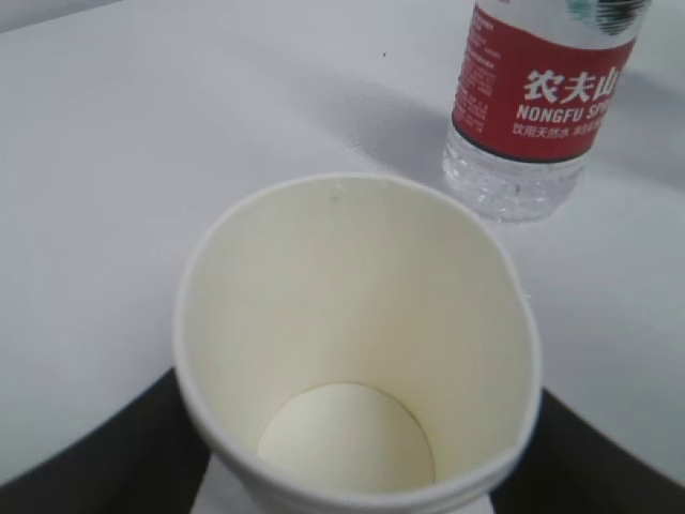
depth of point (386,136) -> 12 in
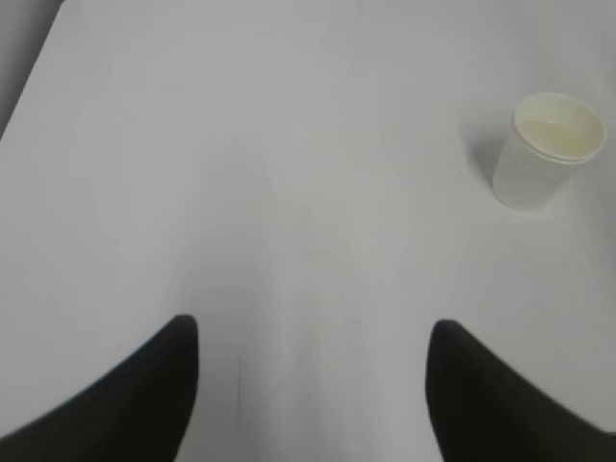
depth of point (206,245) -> 16 in
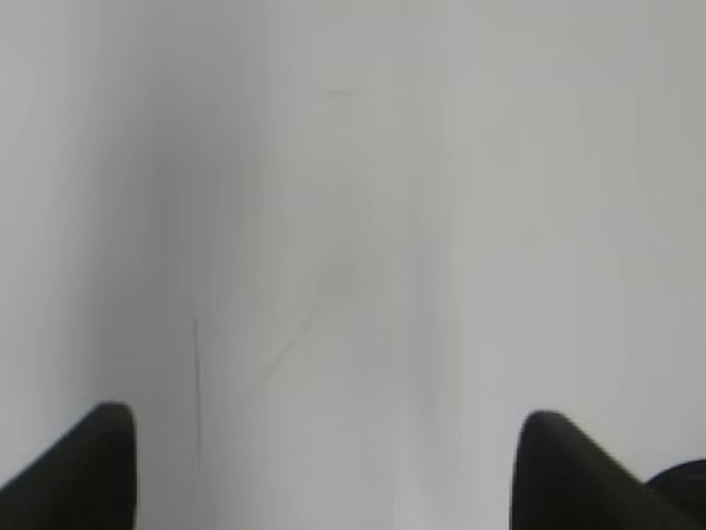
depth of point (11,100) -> 12 in
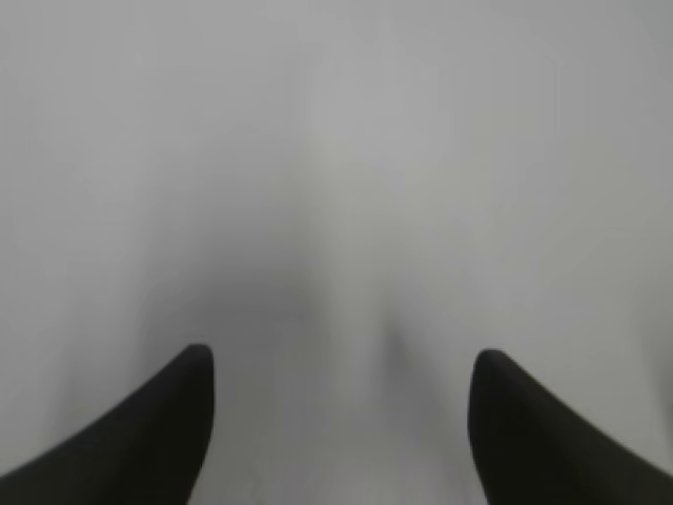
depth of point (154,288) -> 9 in
